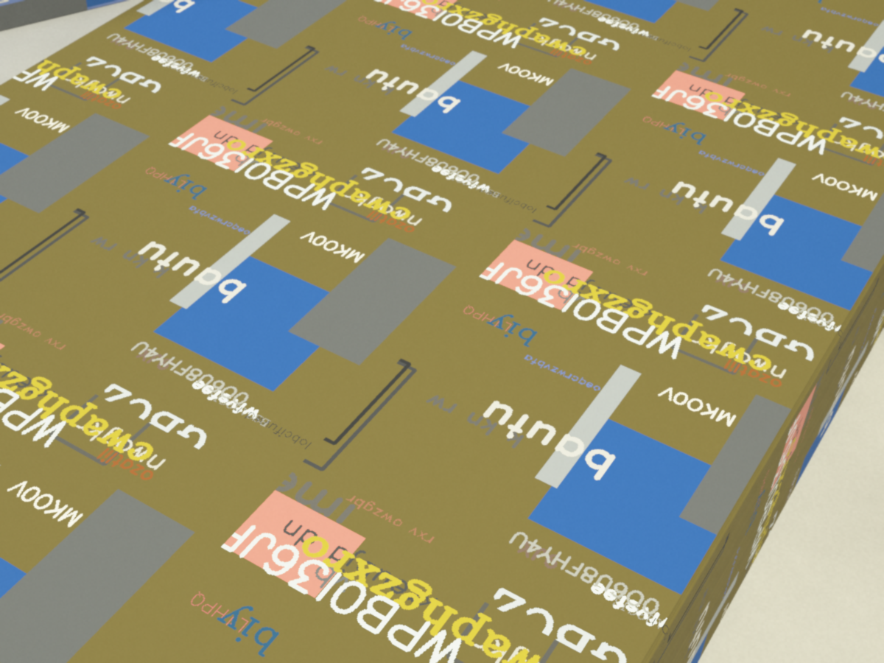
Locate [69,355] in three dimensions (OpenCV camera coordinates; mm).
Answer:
(-65, 4, 223)

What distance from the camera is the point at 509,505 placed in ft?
0.66

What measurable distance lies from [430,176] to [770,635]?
0.371 feet

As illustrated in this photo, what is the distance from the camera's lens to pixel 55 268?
0.788ft

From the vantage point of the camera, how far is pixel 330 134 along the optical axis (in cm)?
27.6

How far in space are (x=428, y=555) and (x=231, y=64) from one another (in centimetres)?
14.6

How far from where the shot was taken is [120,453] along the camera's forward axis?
0.21 m

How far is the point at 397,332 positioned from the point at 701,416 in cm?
5.5

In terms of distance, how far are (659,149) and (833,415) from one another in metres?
0.07

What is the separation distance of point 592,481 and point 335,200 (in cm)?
8.6

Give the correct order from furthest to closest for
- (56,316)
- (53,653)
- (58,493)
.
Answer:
1. (56,316)
2. (58,493)
3. (53,653)

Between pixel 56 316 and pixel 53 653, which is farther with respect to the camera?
pixel 56 316

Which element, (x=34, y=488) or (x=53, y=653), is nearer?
(x=53, y=653)

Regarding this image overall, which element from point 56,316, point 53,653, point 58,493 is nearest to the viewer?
point 53,653

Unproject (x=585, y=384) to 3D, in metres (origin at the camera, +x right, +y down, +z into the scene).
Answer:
(0.025, 0.009, 0.223)

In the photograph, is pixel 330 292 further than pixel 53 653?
Yes

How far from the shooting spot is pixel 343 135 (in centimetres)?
27.5

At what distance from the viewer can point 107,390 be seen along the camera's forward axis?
21.7cm

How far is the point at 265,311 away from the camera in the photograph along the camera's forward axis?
23.4 cm

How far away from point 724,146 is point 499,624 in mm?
134

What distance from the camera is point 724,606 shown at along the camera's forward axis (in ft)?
0.80

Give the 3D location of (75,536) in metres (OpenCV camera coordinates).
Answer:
(-0.056, 0.031, 0.195)

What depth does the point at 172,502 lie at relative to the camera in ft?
0.66
